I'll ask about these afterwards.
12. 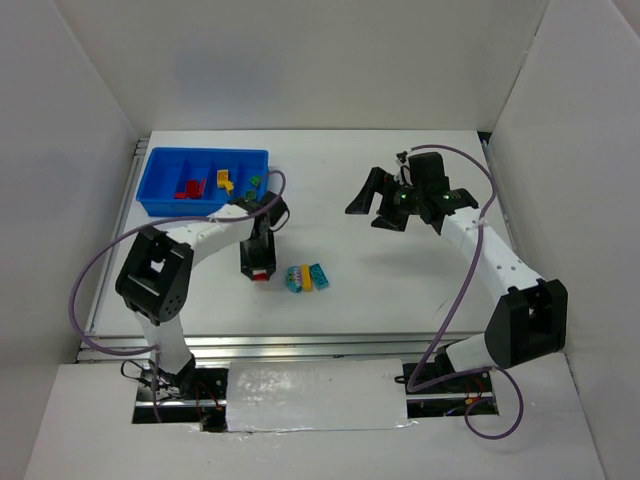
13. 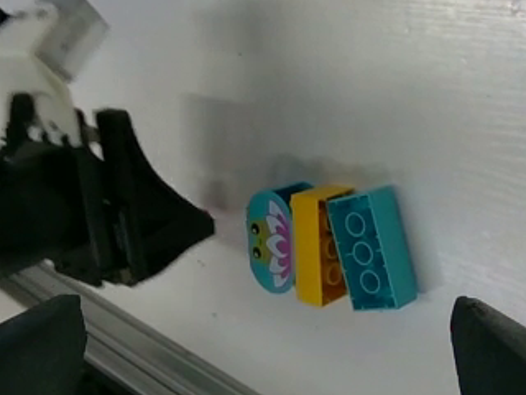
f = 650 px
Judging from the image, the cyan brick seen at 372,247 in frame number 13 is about 2.5 inches long.
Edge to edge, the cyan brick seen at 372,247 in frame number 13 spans 1.5 inches.
